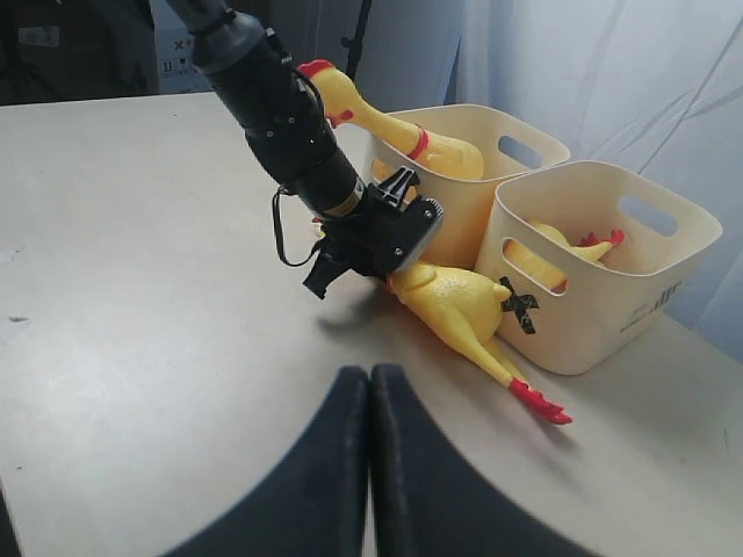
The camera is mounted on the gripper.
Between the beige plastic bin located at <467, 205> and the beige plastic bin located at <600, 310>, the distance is 17.0 cm.
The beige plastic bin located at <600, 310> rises 14.0 cm from the tabletop.
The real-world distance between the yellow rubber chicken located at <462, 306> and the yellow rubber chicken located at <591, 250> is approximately 21.7 cm.
